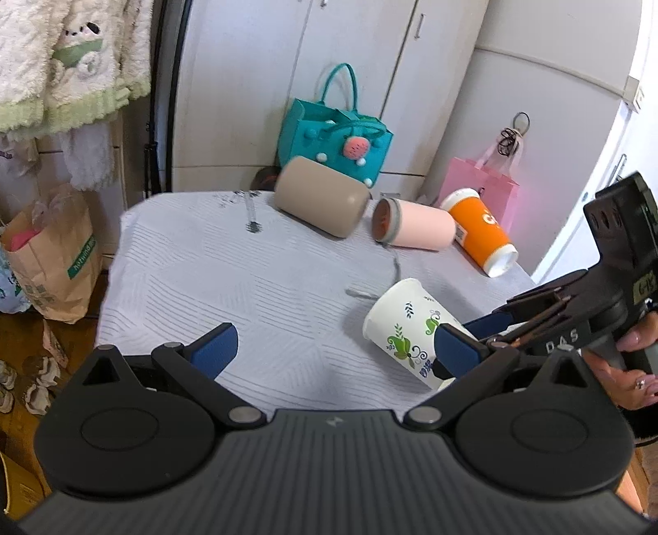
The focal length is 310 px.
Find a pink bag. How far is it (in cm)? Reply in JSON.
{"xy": [496, 188], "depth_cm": 89.8}
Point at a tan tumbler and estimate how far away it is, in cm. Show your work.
Pixel: (320, 196)
Edge pixels: (279, 177), (362, 215)
Size in the image = √((362 - 279)² + (215 - 177)²) = 91 px
True size ≈ 11.1 cm
Distance from the camera = focal length · true size / size in the image = 310 · 11.1 / 91 = 37.8 cm
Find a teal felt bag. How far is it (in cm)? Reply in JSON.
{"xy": [350, 142], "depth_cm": 76.7}
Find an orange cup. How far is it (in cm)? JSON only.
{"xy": [480, 235], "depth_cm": 42.3}
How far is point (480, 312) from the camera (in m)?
0.350
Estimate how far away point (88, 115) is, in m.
0.371
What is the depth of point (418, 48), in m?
0.869
